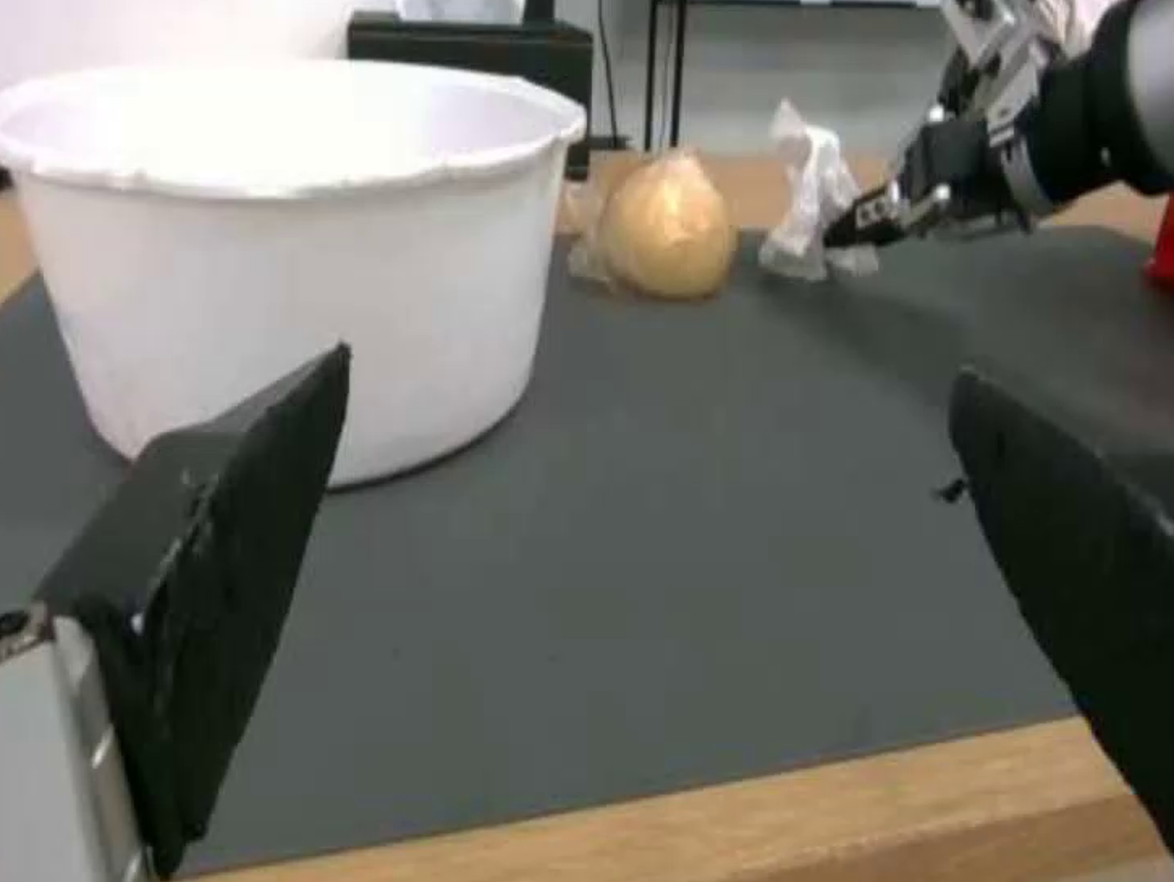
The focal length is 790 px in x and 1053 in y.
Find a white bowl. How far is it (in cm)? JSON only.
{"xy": [233, 220], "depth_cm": 24.4}
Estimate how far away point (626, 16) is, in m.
2.81
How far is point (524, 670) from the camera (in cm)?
22.7
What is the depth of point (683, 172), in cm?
45.3
